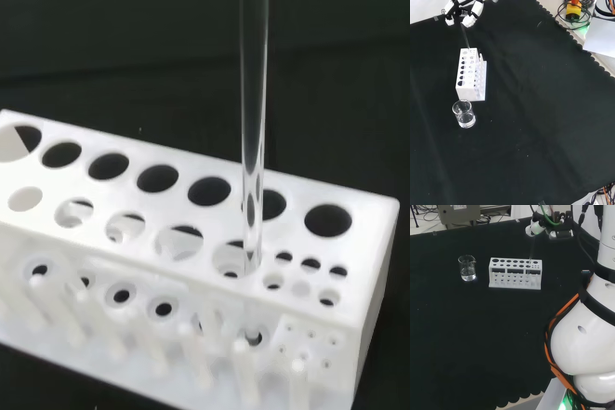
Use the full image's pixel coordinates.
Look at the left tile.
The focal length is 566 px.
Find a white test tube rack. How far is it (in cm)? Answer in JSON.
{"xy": [364, 280], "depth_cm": 23.7}
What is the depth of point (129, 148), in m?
0.297
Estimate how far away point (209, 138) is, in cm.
42.1
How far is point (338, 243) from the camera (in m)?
0.249
